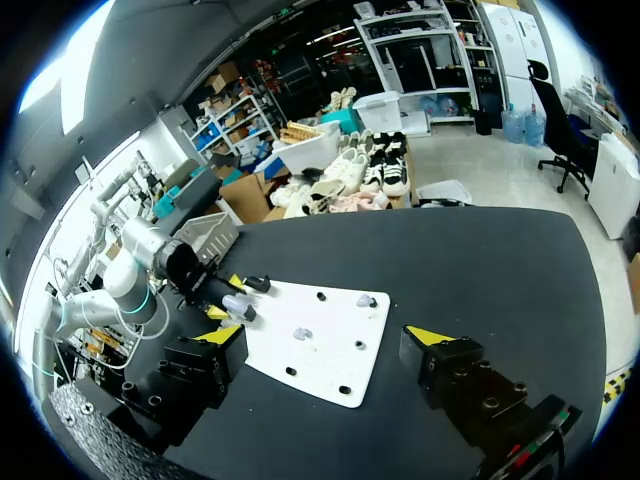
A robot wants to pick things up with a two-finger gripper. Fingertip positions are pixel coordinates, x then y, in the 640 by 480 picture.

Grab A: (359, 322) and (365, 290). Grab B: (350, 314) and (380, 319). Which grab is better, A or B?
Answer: A

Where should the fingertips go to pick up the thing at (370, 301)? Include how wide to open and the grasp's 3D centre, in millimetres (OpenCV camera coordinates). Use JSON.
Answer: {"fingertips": [[365, 318], [371, 294]], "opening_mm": 37, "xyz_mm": [59, 73, 271]}

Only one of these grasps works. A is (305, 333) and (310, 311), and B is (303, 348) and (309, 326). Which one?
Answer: B

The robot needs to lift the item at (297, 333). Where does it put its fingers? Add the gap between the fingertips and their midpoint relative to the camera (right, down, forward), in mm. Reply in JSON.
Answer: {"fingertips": [[294, 339], [318, 335]], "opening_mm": 37, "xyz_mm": [-25, 120, 274]}

